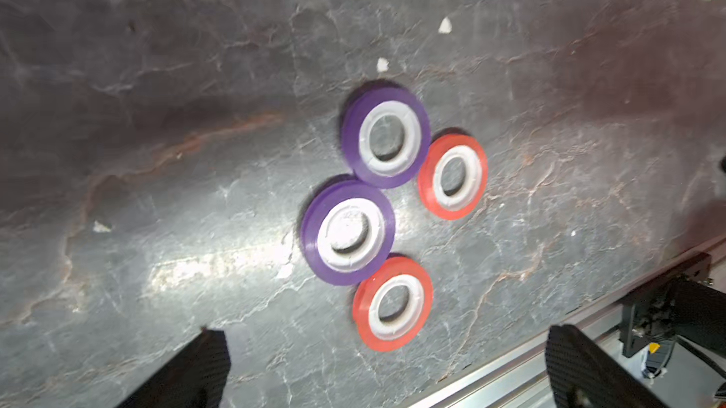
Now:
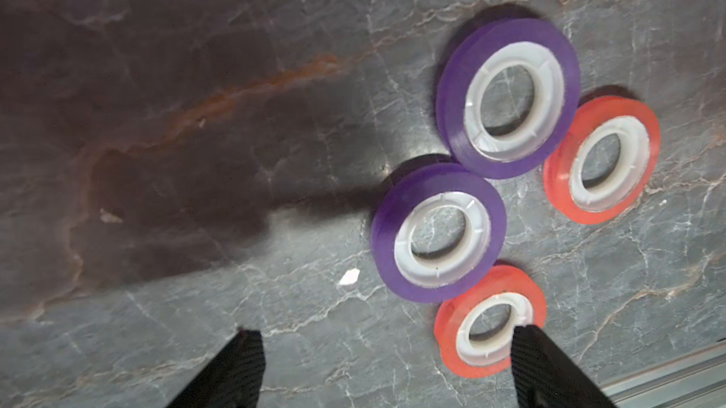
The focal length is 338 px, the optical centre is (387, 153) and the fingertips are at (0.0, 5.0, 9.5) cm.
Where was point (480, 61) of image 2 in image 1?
[366, 112]
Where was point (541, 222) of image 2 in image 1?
[421, 222]
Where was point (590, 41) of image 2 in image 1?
[434, 101]
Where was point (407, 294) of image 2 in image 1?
[330, 281]
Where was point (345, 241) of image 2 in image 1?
[281, 242]
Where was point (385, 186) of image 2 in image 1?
[309, 198]
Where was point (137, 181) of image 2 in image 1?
[126, 199]
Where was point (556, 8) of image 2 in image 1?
[410, 82]
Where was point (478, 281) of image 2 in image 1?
[380, 267]
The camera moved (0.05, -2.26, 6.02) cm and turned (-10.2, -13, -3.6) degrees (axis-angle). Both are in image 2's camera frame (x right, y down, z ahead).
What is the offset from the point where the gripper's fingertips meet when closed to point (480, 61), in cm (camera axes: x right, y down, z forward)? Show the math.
Match in image 1: (366, 112)
Lens distortion: small
With the camera's turn undone = (366, 112) rotated by (10.2, 13, 3.6) degrees = (449, 49)
Disparity in x = 449 - 480 = -31 px
Pixels from centre = 449 - 387 = 62 px
Depth = (focal length × move right - pixels from centre × move ahead) / disparity = (338 × 0.05 - 62 × 6.02) / (-31) = (16.9 - 373.24) / (-31) = -356.34 / (-31) = 11.5 cm
Right of the camera ≈ 3.2 cm
Down from the camera ≈ -2.9 cm
From the fingertips = (right, down, depth) - fingertips = (3.2, -2.9, 11.5) - (0.0, 5.0, 9.5) = (3.2, -7.9, 2.0) cm
Would the fingertips close on that exact spot? no
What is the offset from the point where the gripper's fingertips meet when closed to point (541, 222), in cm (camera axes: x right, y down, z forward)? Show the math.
Match in image 1: (421, 222)
Lens distortion: small
With the camera's turn undone = (421, 222) rotated by (10.2, 13, 3.6) degrees = (498, 167)
Disparity in y = 167 - 222 = -55 px
Pixels from centre = 167 - 153 = 14 px
Depth = (focal length × move down - pixels from centre × move ahead) / disparity = (338 × (-2.26) - 14 × 6.02) / (-55) = (-763.88 - 84.28) / (-55) = -848.16 / (-55) = 15.4 cm
Right of the camera = (x - centre x) × depth / focal length = (541 - 387) × 15.4 / 338 = 7.0 cm
Down from the camera = (y - centre y) × depth / focal length = (222 - 153) × 15.4 / 338 = 3.1 cm
From the fingertips = (right, down, depth) - fingertips = (7.0, 3.1, 15.4) - (0.0, 5.0, 9.5) = (7.0, -1.9, 5.9) cm
Would the fingertips close on that exact spot? no
